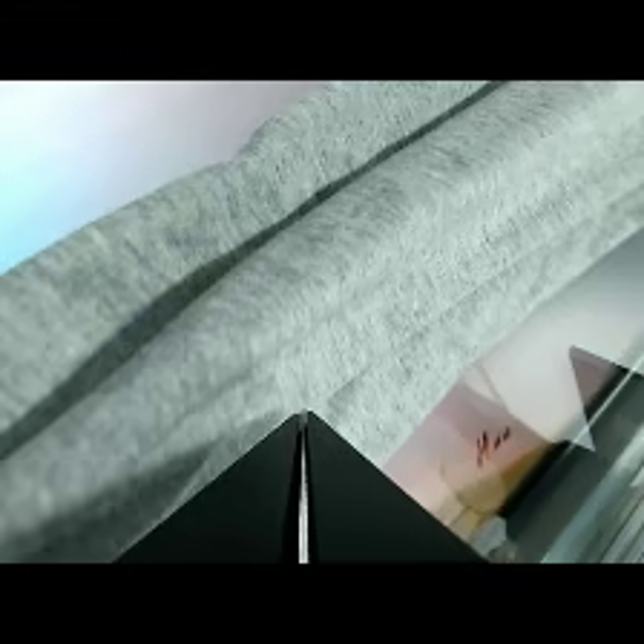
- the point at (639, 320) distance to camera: 0.454 metres
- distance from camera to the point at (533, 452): 0.405 metres
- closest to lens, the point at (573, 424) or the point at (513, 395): the point at (513, 395)
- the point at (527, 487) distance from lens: 0.422 metres
